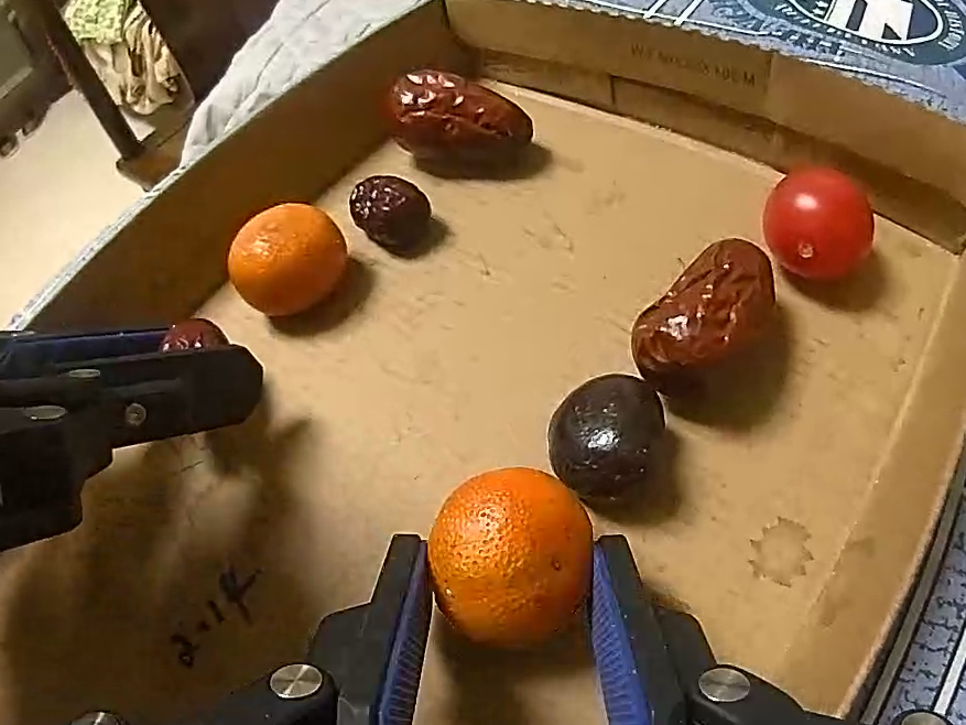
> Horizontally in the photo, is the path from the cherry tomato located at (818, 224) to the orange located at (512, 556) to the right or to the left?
Left.
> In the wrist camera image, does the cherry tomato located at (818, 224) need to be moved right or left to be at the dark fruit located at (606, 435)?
Left.
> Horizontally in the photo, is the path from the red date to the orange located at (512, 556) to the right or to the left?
Left.
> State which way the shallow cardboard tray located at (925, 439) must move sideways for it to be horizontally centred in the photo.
Left.
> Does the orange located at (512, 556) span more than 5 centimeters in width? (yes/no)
No.
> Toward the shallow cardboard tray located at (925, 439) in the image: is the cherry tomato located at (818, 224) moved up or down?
Down.
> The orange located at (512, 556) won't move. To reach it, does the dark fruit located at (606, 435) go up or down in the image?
Down.
